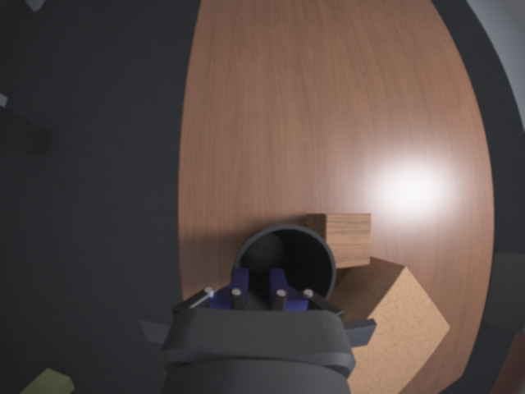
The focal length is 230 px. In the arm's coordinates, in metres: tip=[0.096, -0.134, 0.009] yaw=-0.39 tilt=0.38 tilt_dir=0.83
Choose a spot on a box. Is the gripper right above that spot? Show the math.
Box: pixel (396, 328)
Where the gripper would land: (246, 250)
Offset right in the picture ≈ 0.151 m
Offset up in the picture ≈ -0.082 m
Picture right, in the arm's axes = (cos(yaw), sin(yaw)) = (cos(-0.39), sin(-0.39)) = (0.925, -0.380)
Picture up, in the arm's axes = (-sin(yaw), cos(yaw)) = (0.380, 0.925)
Move = offset right × picture right + offset up × picture up = 0.151 × (0.925, -0.380) + (-0.082) × (0.380, 0.925) = (0.109, -0.133) m
New position = tip + move = (0.096, -0.134) + (0.109, -0.133) = (0.205, -0.267) m
Distance to move = √(0.109² + (-0.133)²) = 0.172 m
Lined up (within 0.02 m)? 0.172 ≥ 0.02, so no
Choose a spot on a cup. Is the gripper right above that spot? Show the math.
Cup: pixel (289, 255)
Where the gripper would land: (246, 250)
Offset right in the picture ≈ 0.045 m
Offset up in the picture ≈ -0.003 m
Picture right, in the arm's axes = (cos(yaw), sin(yaw)) = (cos(-0.39), sin(-0.39)) = (0.925, -0.380)
Picture up, in the arm's axes = (-sin(yaw), cos(yaw)) = (0.380, 0.925)
Move = offset right × picture right + offset up × picture up = 0.045 × (0.925, -0.380) + (-0.003) × (0.380, 0.925) = (0.040, -0.020) m
New position = tip + move = (0.096, -0.134) + (0.040, -0.020) = (0.136, -0.154) m
Distance to move = √(0.040² + (-0.020)²) = 0.045 m
Lined up (within 0.02 m)? 0.045 ≥ 0.02, so no
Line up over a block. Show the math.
Block: pixel (344, 236)
Where the gripper would land: (246, 250)
Offset right in the picture ≈ 0.091 m
Offset up in the picture ≈ 0.019 m
Picture right, in the arm's axes = (cos(yaw), sin(yaw)) = (cos(-0.39), sin(-0.39)) = (0.925, -0.380)
Picture up, in the arm's axes = (-sin(yaw), cos(yaw)) = (0.380, 0.925)
Move = offset right × picture right + offset up × picture up = 0.091 × (0.925, -0.380) + 0.019 × (0.380, 0.925) = (0.091, -0.017) m
New position = tip + move = (0.096, -0.134) + (0.091, -0.017) = (0.187, -0.151) m
Distance to move = √(0.091² + (-0.017)²) = 0.093 m
Lined up already (within 0.02 m)? 0.093 ≥ 0.02, so no
